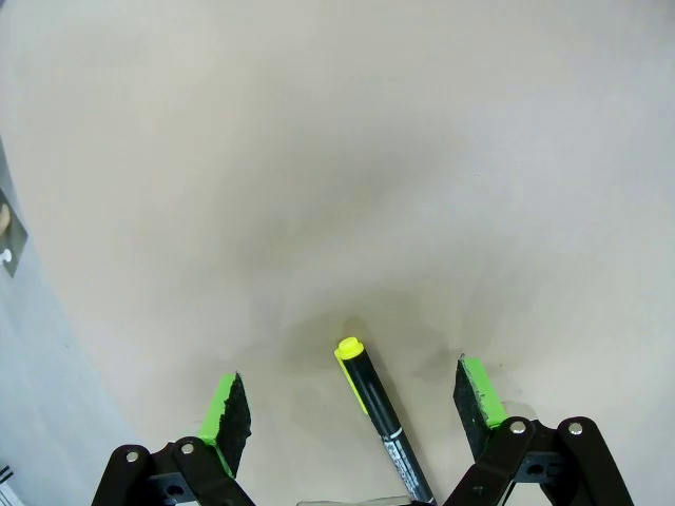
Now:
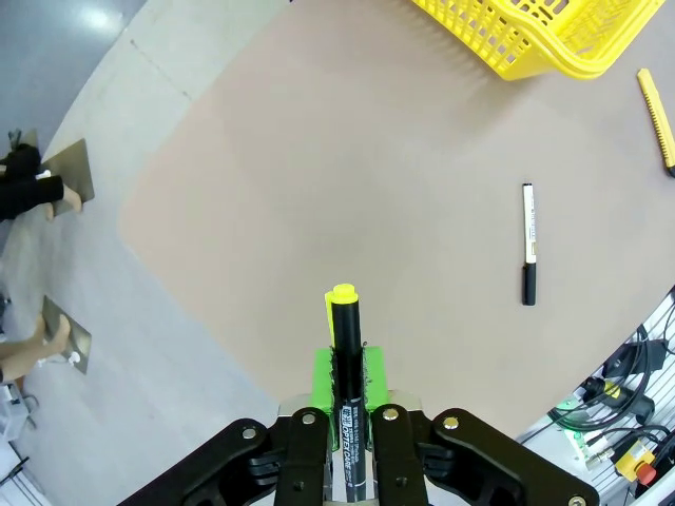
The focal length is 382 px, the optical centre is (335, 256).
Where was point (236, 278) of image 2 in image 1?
[119, 149]
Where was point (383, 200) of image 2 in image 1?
[545, 55]
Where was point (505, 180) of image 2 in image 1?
out of view
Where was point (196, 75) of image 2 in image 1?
out of view
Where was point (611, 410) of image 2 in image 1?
out of view
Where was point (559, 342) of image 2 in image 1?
out of view
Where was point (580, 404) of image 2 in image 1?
out of view
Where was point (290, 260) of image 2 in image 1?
[254, 129]
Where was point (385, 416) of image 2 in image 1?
on the gripper
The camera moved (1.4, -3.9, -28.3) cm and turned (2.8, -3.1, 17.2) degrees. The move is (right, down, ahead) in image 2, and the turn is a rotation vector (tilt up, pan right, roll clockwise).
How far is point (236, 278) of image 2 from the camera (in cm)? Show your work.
Same point in image 1: (119, 149)
Lens distortion: too large to triangulate
Estimated depth ≈ 45.0 cm
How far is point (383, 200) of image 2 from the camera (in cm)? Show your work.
Same point in image 1: (545, 55)
Lens distortion: too large to triangulate
Estimated depth ≈ 40.8 cm
